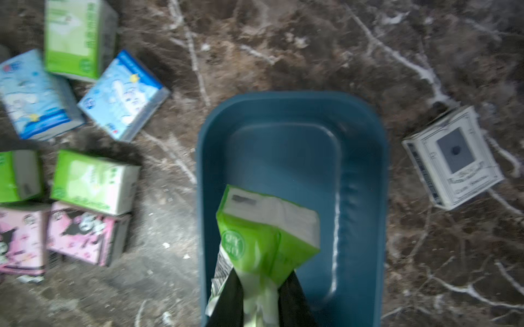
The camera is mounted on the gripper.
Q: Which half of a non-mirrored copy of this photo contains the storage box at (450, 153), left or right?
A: right
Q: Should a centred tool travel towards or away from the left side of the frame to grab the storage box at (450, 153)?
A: away from
